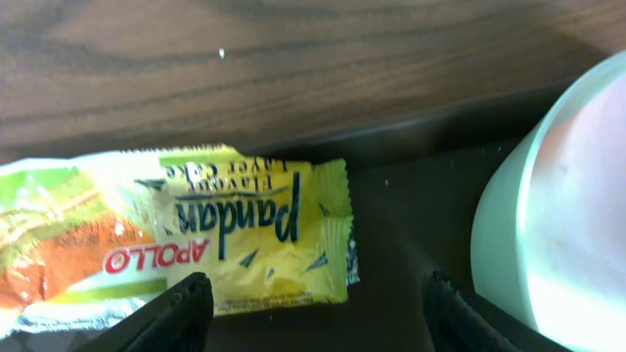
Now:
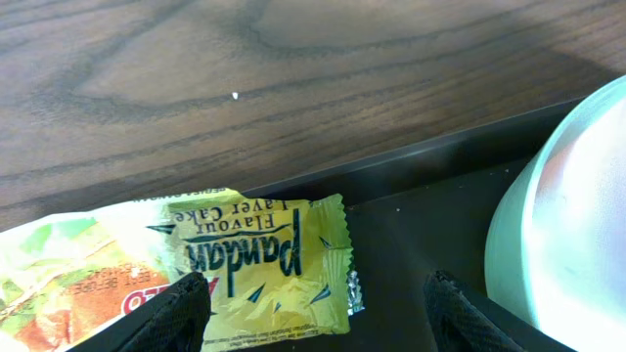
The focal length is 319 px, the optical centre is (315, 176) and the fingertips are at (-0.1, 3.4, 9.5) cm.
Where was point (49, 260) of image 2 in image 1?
[23, 211]
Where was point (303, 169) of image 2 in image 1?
[297, 133]
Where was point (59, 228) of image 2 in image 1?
[34, 176]
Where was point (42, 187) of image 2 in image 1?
[3, 137]
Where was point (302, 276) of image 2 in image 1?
[298, 243]
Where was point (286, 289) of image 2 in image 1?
[280, 256]
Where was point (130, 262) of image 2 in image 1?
[114, 218]
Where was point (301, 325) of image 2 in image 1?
[295, 292]
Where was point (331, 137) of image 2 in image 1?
[321, 104]
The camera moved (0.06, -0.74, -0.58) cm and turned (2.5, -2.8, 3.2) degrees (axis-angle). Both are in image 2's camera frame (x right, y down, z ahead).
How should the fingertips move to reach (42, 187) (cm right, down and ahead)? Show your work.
Match in image 1: (3, 137)
Lens distortion: small
Without the rotation = (3, 137) rotated by (-2.5, 2.8, -3.2) degrees = (32, 169)
Parallax in y = 169 − 187 = -18 px
Pixels from centre = 169 − 176 = -7 px
Depth = (focal length × move down − pixels from centre × move ahead) / parallax = (319 × (-0.74) − (-7) × (-0.58)) / (-18) = (-236.06 − 4.06) / (-18) = -240.12 / (-18) = 13.3 cm
Right of the camera ≈ -11.6 cm
Down from the camera ≈ 0.4 cm
Offset = (right, down, depth) − fingertips = (-11.6, 0.4, 13.3) − (-0.1, 3.4, 9.5) = (-11.5, -3.0, 3.8) cm
Would the fingertips close on that exact spot? no
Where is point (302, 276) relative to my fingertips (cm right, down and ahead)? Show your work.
Match in image 1: (298, 243)
Lens distortion: too large to triangulate
Estimated depth ≈ 11.5 cm
Right of the camera = (x − centre x) × depth / focal length = (302 − 315) × 11.5 / 319 = -0.5 cm
Down from the camera = (y − centre y) × depth / focal length = (276 − 176) × 11.5 / 319 = 3.6 cm
Offset = (right, down, depth) − fingertips = (-0.5, 3.6, 11.5) − (-0.1, 3.4, 9.5) = (-0.4, 0.2, 2.0) cm
Would the fingertips close on that exact spot? no
